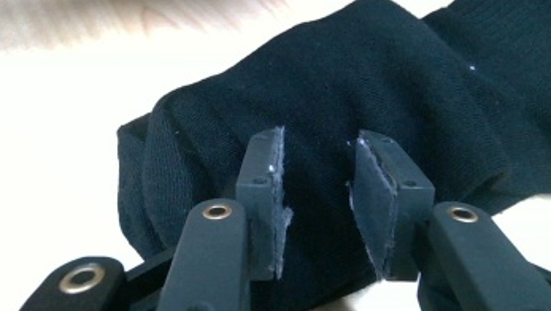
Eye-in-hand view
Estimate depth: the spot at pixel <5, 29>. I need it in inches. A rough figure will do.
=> 6
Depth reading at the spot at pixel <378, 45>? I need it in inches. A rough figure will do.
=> 5
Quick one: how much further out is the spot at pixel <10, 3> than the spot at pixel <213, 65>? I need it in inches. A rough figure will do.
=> 1
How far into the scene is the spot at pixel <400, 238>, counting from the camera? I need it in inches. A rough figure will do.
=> 3
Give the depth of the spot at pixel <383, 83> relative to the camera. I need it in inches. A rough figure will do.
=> 5
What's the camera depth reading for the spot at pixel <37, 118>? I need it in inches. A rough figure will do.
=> 5
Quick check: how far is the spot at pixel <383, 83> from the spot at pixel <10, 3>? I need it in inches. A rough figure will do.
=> 7
